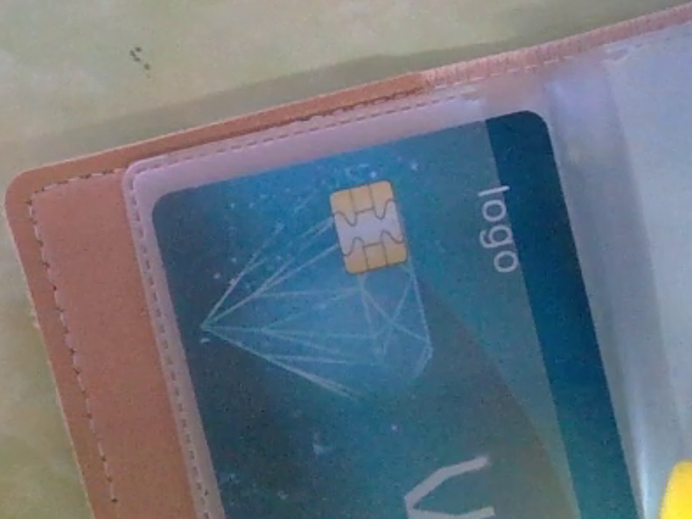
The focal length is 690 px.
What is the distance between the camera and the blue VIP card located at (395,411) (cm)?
About 9.7 centimeters.

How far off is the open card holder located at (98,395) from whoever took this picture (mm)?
About 95 millimeters.

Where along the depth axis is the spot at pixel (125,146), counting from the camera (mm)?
About 96 millimeters.

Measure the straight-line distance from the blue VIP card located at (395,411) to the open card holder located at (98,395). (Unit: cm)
About 4.2 centimeters.

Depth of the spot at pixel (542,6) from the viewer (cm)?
About 10.4 centimeters.

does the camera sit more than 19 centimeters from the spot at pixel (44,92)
Nope.

